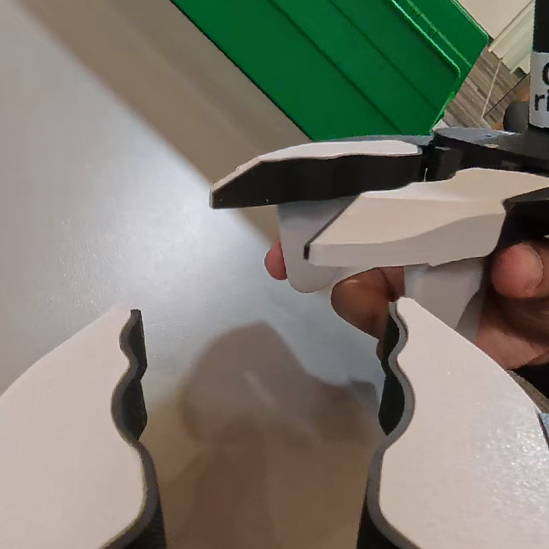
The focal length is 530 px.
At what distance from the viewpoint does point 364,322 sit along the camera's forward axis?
234 mm

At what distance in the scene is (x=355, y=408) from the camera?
0.257 m

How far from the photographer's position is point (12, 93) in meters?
0.253

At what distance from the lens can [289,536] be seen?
18.8 cm

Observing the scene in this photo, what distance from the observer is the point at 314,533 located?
19.6 cm
